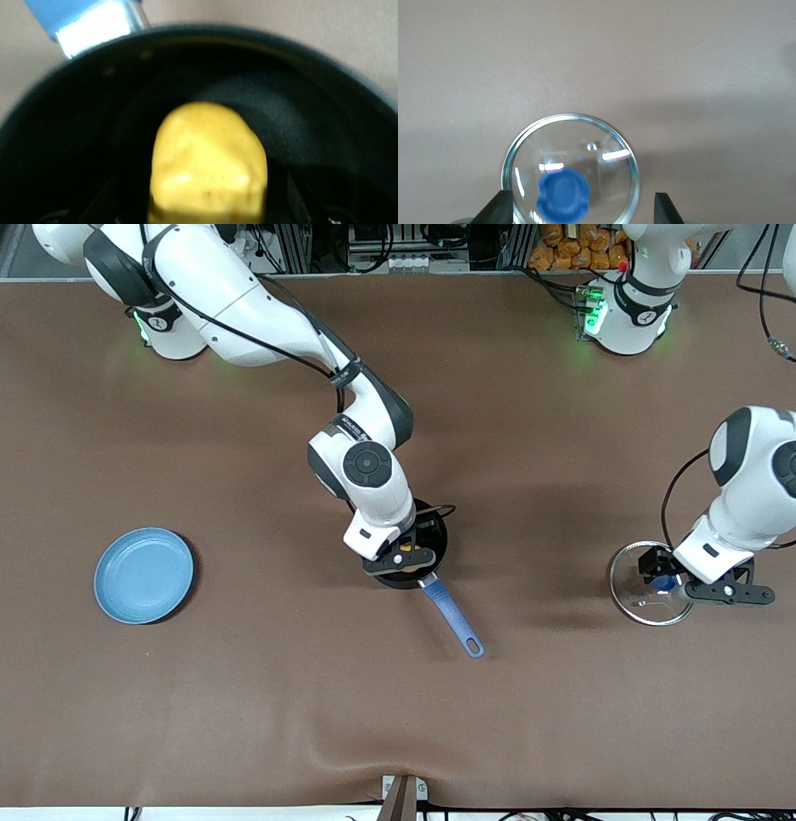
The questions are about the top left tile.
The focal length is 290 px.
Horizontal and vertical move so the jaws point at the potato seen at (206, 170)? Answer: right 0.4 cm, then up 2.3 cm
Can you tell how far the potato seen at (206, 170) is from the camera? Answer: 12.3 cm
